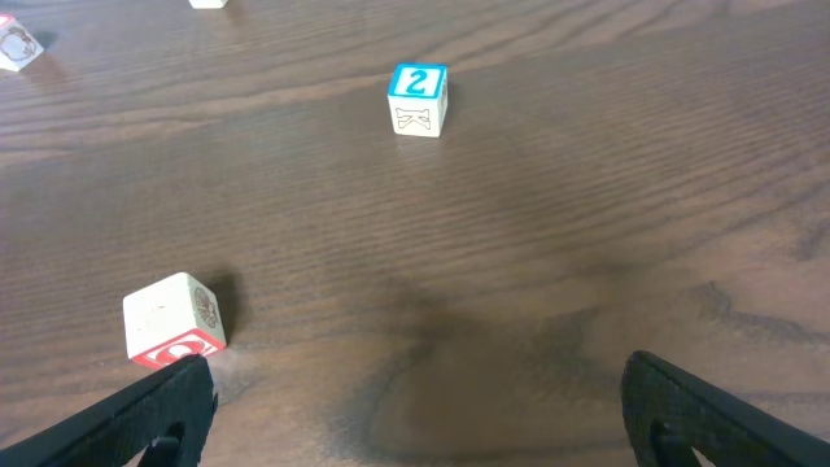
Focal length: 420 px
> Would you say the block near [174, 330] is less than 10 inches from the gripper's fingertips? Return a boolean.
true
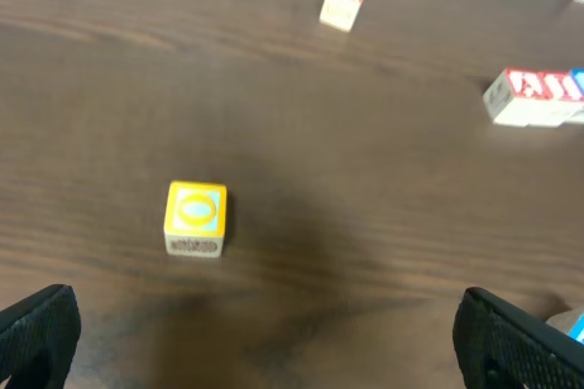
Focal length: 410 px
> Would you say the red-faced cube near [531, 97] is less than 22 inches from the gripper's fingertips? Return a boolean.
true
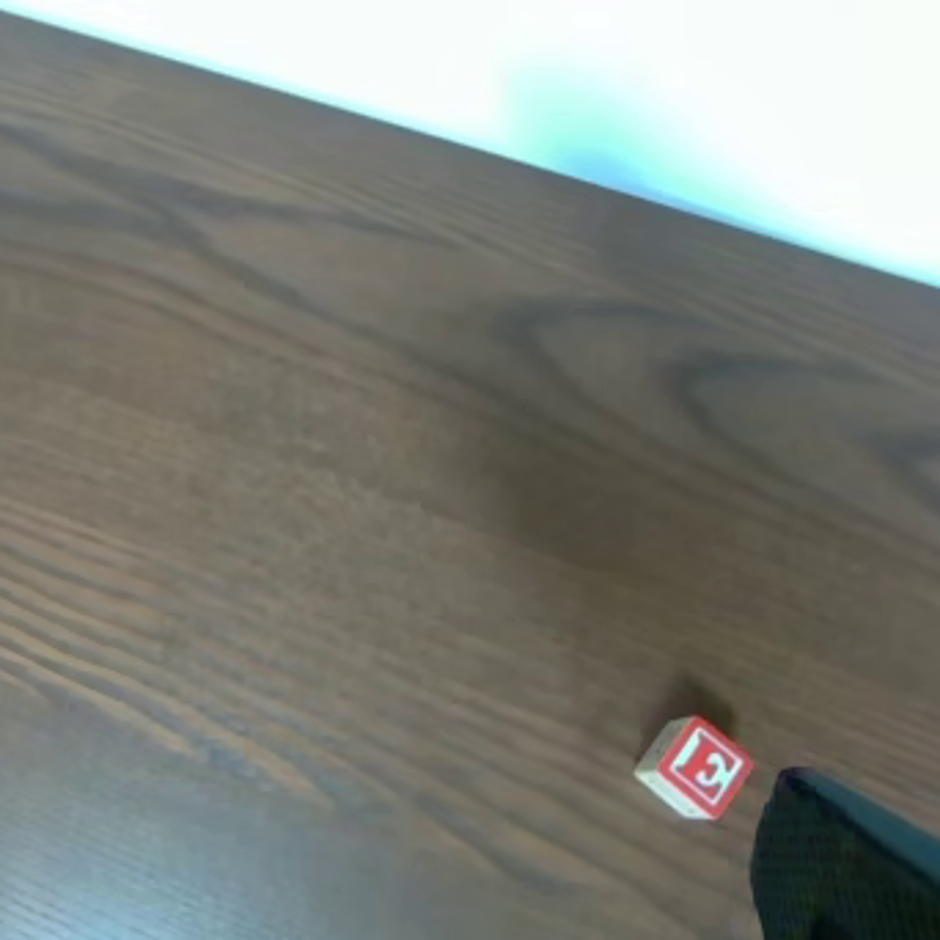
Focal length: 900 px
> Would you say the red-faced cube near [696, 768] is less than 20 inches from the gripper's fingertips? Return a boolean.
true
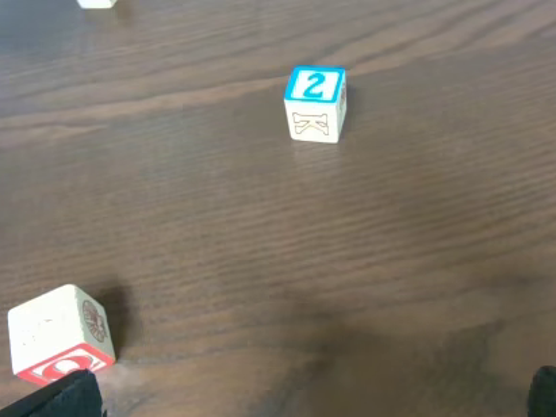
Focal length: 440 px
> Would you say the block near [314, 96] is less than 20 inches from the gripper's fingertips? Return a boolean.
true
